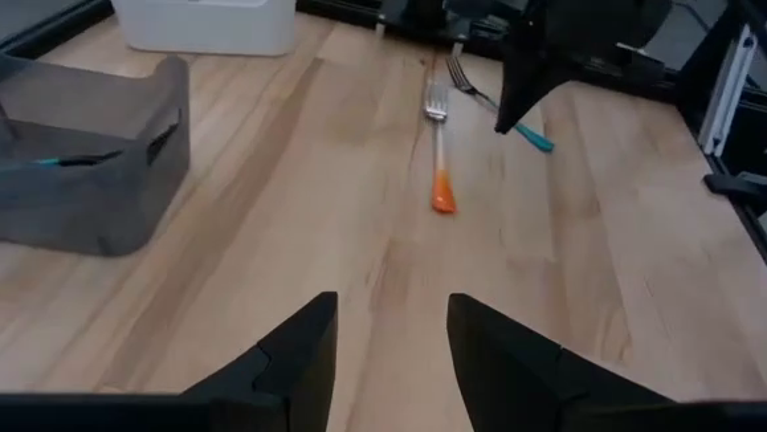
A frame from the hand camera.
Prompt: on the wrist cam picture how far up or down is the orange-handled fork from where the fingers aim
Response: up by 51 mm

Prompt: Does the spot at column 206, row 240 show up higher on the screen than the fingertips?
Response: yes

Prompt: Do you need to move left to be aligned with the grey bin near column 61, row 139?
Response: yes

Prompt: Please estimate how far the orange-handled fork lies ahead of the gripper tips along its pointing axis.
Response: 434 mm

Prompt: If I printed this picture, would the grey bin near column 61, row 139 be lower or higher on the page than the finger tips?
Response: higher

